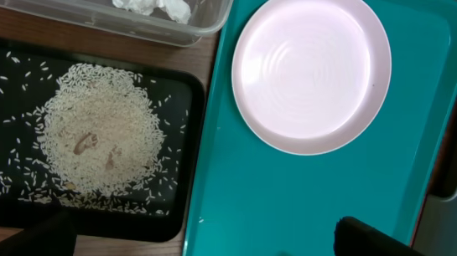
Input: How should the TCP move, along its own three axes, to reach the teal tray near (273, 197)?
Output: The gripper should go 8.5 centimeters to the right, 15.4 centimeters down and 20.2 centimeters forward.
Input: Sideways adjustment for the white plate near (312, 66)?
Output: Just about 12.4 centimeters to the right.
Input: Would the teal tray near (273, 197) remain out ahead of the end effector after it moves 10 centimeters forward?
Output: yes
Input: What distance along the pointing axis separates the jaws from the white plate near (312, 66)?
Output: It's 24.7 centimeters.
